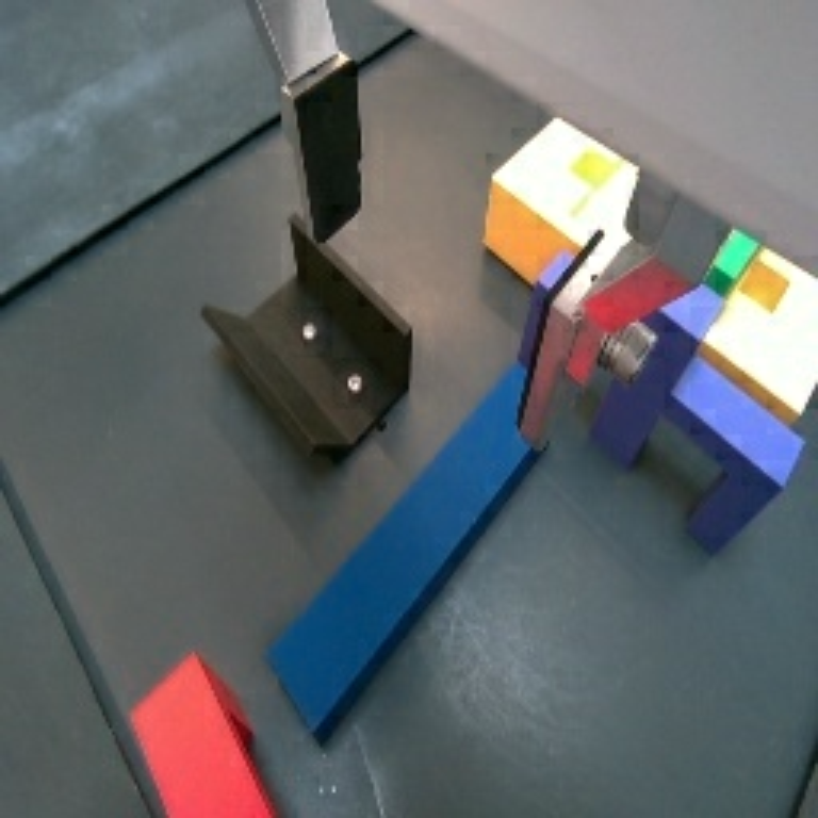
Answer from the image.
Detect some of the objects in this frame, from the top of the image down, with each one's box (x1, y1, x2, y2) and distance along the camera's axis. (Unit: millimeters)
yellow block: [482, 118, 636, 284]; 373 mm
black metal bracket: [201, 217, 412, 457]; 364 mm
green block: [706, 230, 760, 297]; 302 mm
yellow block: [700, 249, 818, 425]; 308 mm
purple plastic block: [518, 252, 575, 371]; 320 mm
red block: [585, 256, 693, 332]; 98 mm
purple plastic block: [591, 284, 722, 467]; 306 mm
purple plastic block: [665, 358, 805, 553]; 259 mm
blue rectangular bar: [668, 358, 805, 489]; 270 mm
blue rectangular bar: [268, 364, 537, 741]; 255 mm
red block: [131, 655, 275, 818]; 202 mm

